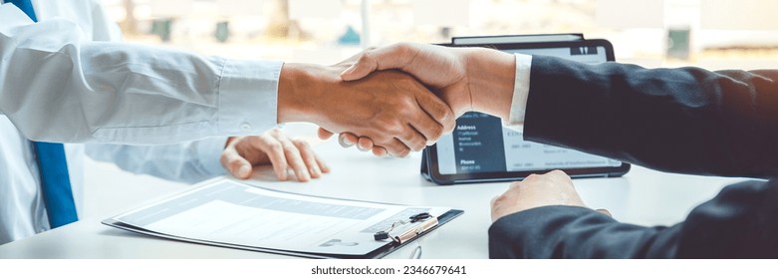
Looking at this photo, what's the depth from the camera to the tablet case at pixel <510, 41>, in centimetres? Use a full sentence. The z-distance from the camera to the tablet case at pixel <510, 41> is 146 cm.
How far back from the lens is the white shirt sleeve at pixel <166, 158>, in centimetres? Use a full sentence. The white shirt sleeve at pixel <166, 158> appears at a camera distance of 161 cm.
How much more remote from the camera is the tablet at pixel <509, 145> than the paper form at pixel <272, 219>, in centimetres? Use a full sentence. The additional distance from the camera to the tablet at pixel <509, 145>, beyond the paper form at pixel <272, 219>, is 21 cm.
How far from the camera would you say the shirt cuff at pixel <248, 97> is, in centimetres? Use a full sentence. The camera sees the shirt cuff at pixel <248, 97> at a depth of 128 cm.
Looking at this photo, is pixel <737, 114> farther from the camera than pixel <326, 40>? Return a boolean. False
